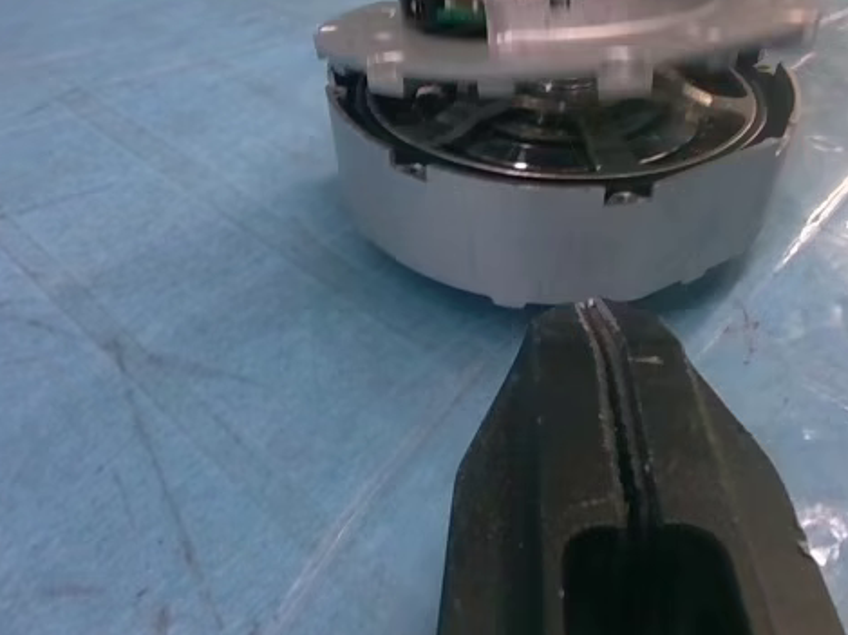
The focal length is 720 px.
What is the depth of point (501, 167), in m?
0.118
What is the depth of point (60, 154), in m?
0.179
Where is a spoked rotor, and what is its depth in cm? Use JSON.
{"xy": [550, 132], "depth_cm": 12.4}
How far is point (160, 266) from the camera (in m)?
0.146
